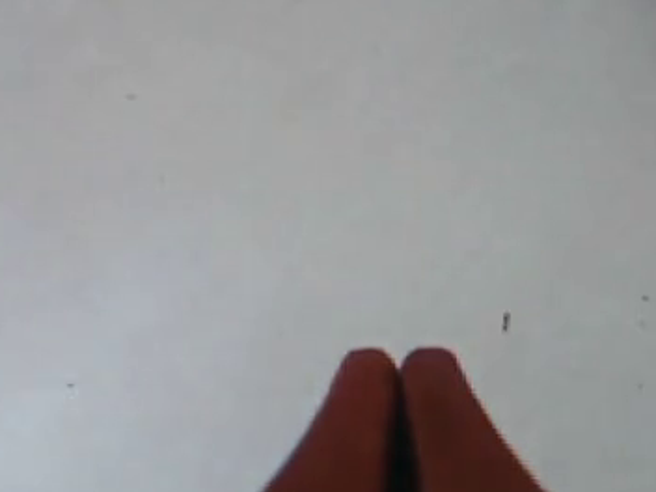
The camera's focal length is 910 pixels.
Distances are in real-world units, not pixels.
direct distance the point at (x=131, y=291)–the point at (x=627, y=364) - 0.146 m.
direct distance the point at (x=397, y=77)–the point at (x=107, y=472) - 0.144 m.
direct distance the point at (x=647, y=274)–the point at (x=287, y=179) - 0.108 m.
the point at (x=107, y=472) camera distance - 0.282 m.
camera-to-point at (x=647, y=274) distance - 0.264 m.
